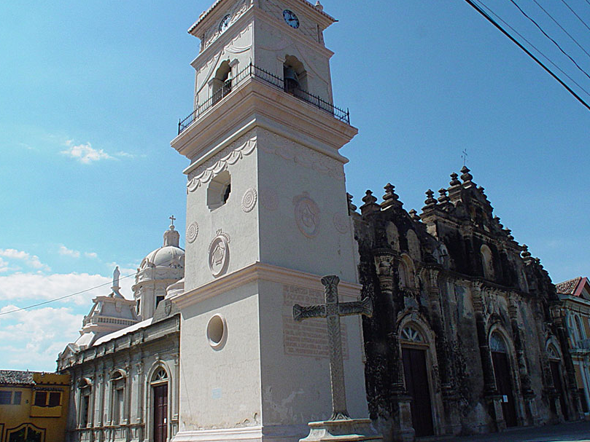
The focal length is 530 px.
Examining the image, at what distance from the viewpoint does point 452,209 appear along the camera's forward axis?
26.3 m

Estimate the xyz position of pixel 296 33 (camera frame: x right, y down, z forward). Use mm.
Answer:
(51, -6381, 18005)

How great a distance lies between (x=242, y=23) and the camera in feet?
56.7

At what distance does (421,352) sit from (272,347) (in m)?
9.26

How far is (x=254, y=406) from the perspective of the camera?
43.0 ft

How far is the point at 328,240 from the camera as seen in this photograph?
53.7ft

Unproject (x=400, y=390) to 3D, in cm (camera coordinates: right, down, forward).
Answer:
(363, 582, 1834)

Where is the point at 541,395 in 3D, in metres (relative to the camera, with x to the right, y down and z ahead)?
(12.38, 8.78, 26.69)

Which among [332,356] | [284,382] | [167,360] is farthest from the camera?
[167,360]

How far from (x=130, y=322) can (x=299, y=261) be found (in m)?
29.2

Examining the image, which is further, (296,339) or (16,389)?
(16,389)

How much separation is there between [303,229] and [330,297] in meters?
6.32

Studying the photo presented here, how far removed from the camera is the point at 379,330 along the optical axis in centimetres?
1909

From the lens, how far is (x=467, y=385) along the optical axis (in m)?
21.9

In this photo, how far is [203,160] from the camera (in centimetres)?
1750

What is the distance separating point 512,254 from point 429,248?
9068mm

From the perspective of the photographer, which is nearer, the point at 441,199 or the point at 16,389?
the point at 441,199

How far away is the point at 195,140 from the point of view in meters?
17.8

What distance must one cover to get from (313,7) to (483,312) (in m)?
15.1

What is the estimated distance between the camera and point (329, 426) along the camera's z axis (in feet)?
27.0

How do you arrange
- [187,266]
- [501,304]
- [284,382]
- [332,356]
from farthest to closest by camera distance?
1. [501,304]
2. [187,266]
3. [284,382]
4. [332,356]

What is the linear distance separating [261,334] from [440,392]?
1036 cm

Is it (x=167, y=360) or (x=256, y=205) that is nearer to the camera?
(x=256, y=205)
